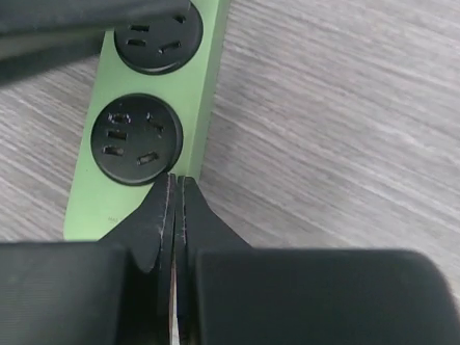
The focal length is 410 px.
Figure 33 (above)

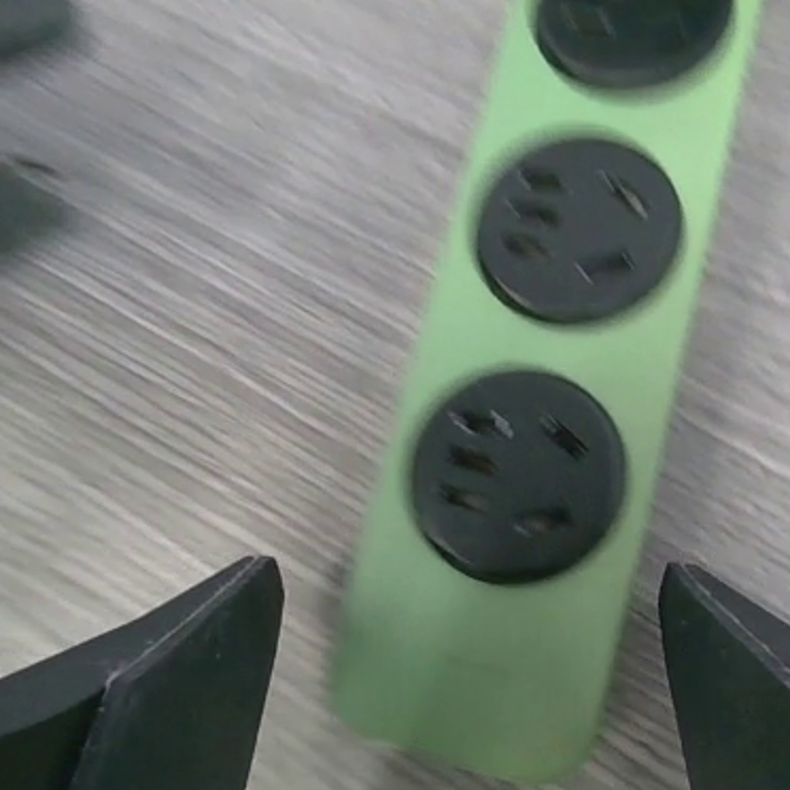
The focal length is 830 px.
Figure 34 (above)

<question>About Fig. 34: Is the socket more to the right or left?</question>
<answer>Right</answer>
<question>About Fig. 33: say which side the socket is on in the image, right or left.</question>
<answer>Left</answer>
